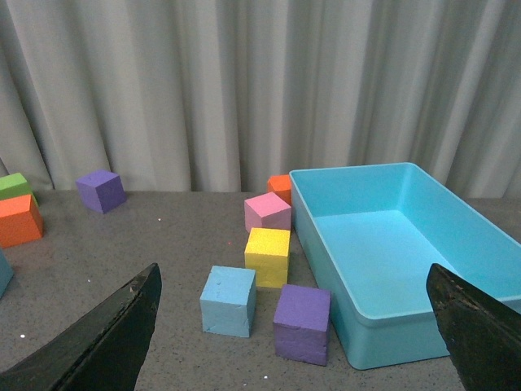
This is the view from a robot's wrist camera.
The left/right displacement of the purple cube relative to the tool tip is 35 millimeters right.
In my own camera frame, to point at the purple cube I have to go down.
